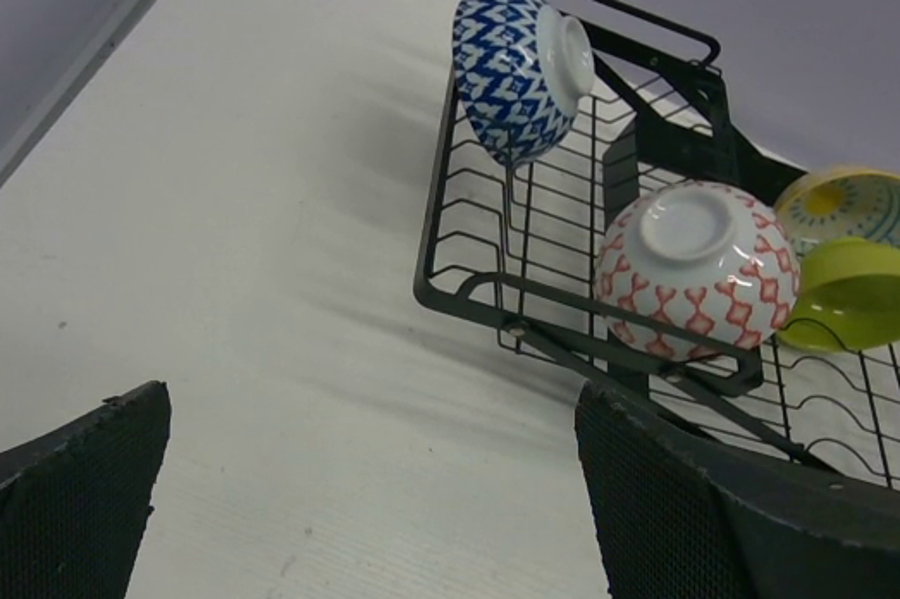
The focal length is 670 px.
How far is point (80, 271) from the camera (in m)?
0.415
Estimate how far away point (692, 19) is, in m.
0.603
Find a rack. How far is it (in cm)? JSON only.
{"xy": [840, 400], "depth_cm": 53.0}
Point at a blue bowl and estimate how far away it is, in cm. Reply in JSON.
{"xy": [522, 55], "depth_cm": 38.7}
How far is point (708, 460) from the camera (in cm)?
9.7
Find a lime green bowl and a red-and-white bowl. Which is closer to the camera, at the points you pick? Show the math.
Lime green bowl: pixel (866, 296), depth ≈ 51.1 cm
Red-and-white bowl: pixel (697, 257), depth ≈ 35.3 cm
Comparison: 35.3 < 51.1
Answer: red-and-white bowl
